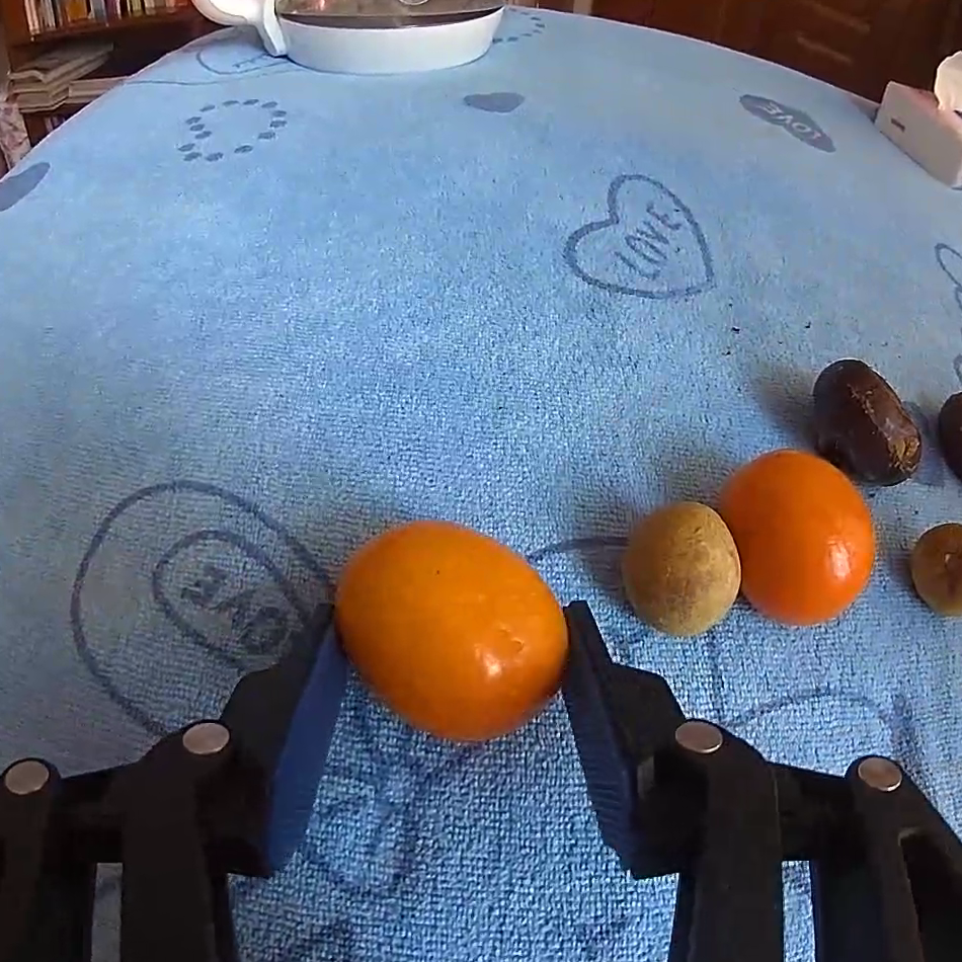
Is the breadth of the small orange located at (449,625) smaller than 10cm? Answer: yes
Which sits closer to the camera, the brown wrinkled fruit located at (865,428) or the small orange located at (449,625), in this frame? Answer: the small orange
